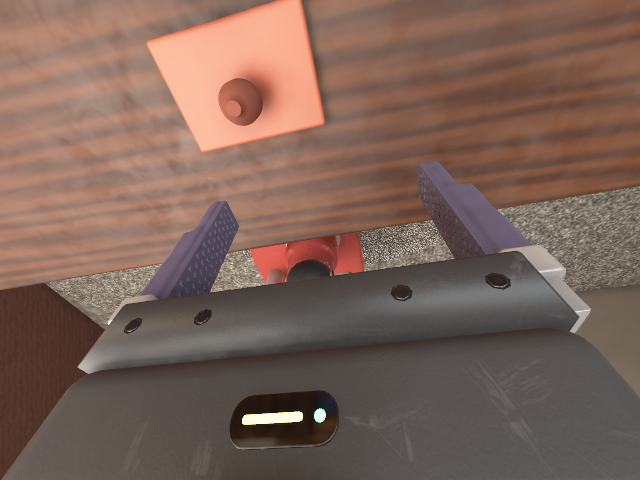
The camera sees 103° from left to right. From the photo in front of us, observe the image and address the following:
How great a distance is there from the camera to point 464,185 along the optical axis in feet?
0.361

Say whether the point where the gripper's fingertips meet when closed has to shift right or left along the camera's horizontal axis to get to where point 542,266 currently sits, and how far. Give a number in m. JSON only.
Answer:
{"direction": "right", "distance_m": 0.060}

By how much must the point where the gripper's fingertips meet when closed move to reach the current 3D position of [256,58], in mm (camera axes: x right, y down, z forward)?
(-56, -135, 74)

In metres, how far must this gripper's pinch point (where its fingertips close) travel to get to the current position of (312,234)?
0.206

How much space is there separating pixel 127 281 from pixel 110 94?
1698 mm

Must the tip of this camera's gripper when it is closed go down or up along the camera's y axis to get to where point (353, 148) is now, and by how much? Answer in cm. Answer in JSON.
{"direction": "up", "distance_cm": 7.6}

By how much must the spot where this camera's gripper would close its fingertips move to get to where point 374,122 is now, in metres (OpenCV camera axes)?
(0.056, -0.097, 0.113)

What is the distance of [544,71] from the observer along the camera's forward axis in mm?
235

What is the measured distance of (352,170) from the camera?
0.297 m

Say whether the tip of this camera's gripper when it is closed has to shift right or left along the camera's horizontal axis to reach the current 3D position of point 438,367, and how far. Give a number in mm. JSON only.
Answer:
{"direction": "right", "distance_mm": 20}

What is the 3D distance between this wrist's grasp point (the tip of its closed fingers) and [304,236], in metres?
0.209

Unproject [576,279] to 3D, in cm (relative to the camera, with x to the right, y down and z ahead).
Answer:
(152.6, 23.5, 151.7)

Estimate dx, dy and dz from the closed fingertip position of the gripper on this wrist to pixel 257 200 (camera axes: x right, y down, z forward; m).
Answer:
(-0.080, -0.025, 0.172)

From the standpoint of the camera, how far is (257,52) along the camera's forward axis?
0.222 metres

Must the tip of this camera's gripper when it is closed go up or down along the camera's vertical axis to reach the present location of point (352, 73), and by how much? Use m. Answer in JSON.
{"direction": "up", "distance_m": 0.130}

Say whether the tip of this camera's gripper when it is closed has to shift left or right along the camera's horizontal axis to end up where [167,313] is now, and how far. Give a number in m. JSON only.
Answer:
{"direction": "left", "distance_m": 0.042}

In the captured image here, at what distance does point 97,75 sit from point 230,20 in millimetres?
143

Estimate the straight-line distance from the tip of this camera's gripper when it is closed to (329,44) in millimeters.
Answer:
165

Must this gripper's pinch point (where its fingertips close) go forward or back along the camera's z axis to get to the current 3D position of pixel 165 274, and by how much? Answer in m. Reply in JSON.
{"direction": "back", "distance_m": 0.046}

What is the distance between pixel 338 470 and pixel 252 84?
0.844 ft
